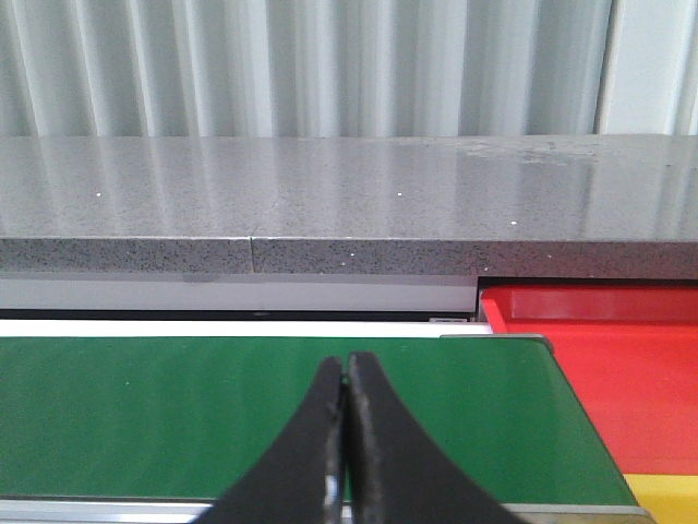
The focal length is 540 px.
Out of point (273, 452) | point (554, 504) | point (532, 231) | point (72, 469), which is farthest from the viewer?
point (532, 231)

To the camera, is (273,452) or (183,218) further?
(183,218)

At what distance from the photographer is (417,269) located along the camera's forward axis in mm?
529

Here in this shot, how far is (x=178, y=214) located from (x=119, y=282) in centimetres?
9.4

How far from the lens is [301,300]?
56.6 centimetres

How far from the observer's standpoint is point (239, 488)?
6.8 centimetres

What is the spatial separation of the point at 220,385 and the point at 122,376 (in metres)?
0.068

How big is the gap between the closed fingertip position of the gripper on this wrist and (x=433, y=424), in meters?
0.203

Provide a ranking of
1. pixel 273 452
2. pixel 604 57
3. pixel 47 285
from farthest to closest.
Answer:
pixel 604 57 → pixel 47 285 → pixel 273 452

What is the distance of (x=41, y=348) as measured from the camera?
38.8cm

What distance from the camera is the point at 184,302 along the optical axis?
572 millimetres

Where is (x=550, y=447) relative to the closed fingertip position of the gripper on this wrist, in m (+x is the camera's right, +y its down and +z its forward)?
(0.104, 0.072, 0.168)

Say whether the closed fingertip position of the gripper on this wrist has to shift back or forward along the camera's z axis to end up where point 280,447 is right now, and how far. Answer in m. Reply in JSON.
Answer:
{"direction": "back", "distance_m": 0.038}

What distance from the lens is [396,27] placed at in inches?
36.64

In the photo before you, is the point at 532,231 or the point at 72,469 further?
the point at 532,231

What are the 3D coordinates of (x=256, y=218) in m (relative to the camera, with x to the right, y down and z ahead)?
(-0.096, -0.033, 0.581)

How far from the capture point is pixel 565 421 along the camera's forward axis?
0.992 feet

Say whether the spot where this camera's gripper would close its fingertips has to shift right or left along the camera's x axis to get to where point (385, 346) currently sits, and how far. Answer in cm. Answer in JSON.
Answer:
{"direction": "right", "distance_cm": 2.5}

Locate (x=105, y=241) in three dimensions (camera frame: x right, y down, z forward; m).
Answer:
(-0.238, -0.007, 0.536)

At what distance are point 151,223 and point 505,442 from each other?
0.424 metres

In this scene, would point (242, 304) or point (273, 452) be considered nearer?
point (273, 452)

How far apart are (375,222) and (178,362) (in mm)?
268

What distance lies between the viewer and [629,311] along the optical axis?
1.736 ft

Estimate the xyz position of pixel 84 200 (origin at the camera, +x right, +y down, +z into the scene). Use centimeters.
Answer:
(-31.4, -5.9, 65.1)

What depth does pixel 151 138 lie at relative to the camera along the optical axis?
1008 millimetres

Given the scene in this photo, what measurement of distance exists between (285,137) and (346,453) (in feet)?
3.135

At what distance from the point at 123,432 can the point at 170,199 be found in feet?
1.296
